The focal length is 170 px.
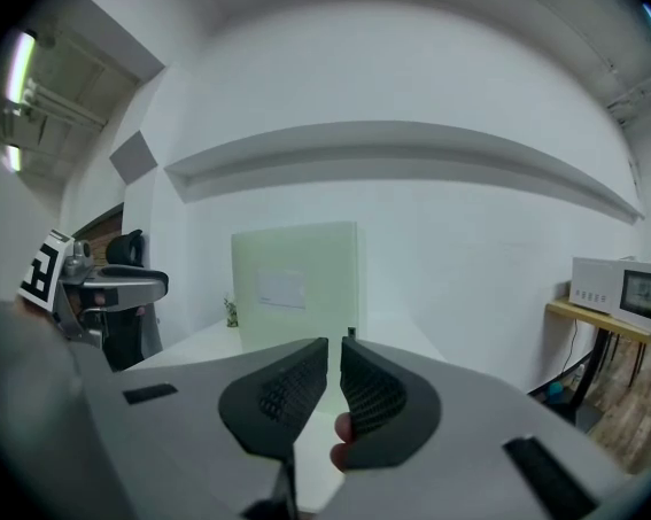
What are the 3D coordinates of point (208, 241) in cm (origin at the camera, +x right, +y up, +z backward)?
(-57.4, 8.5, -76.8)

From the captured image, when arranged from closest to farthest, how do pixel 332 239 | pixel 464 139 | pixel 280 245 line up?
pixel 332 239 → pixel 280 245 → pixel 464 139

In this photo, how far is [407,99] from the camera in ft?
1.467

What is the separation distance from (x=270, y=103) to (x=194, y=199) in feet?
1.985

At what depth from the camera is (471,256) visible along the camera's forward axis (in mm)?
588

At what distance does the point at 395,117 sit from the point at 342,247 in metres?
0.570

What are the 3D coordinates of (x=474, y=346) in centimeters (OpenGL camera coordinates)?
(68.7, -41.5, -59.7)

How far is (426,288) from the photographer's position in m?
0.626

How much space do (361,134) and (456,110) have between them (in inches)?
15.58

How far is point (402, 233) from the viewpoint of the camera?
63.1 cm

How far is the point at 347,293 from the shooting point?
8.84 inches

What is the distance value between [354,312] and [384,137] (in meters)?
0.669

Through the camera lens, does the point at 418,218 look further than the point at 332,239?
Yes

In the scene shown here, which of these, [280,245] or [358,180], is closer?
[280,245]

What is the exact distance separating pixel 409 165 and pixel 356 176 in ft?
0.752

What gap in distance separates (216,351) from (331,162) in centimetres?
80.3

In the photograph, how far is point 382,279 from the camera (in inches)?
25.67

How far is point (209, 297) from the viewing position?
0.785 meters

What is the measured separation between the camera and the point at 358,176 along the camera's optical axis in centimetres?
64.5

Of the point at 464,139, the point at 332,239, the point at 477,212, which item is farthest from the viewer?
the point at 477,212

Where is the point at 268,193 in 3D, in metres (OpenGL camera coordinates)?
(-0.251, 0.286, -0.707)

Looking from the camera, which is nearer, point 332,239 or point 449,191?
point 332,239

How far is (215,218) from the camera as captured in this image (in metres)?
0.756
